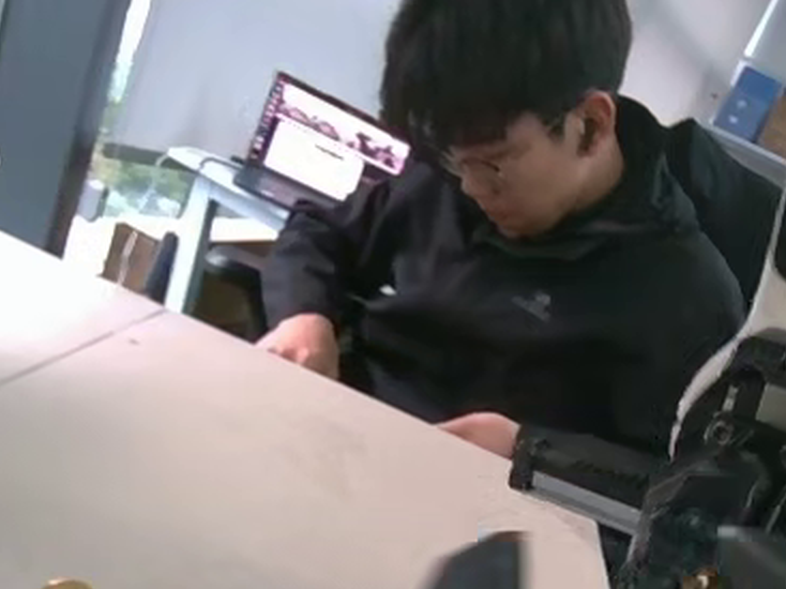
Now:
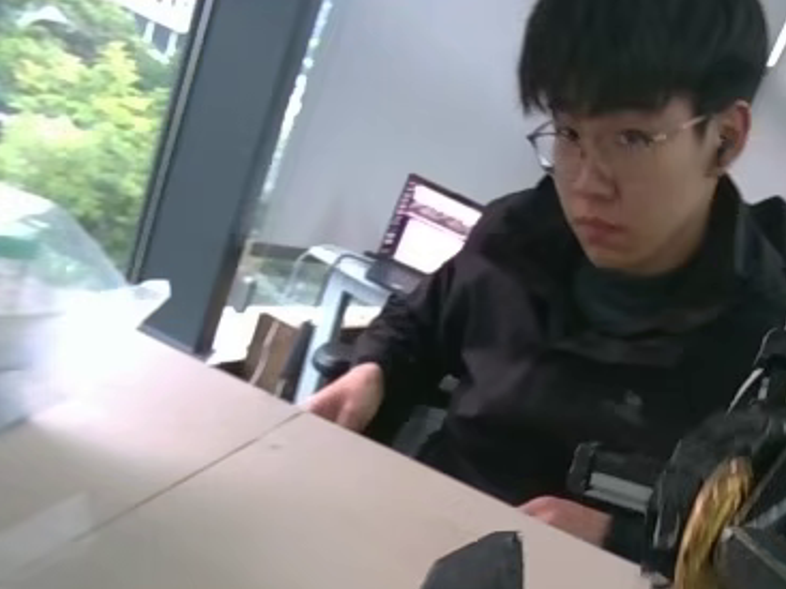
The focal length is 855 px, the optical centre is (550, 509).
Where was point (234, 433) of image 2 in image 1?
[84, 326]
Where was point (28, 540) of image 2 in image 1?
out of view
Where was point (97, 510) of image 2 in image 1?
out of view
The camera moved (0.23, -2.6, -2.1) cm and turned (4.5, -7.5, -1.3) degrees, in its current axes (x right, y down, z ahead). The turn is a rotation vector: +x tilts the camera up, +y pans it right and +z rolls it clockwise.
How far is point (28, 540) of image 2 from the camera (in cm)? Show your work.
Match in image 1: out of view, so can't triangulate
Depth: about 40.4 cm
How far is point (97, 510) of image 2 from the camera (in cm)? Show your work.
Match in image 1: out of view, so can't triangulate
Depth: about 45.4 cm
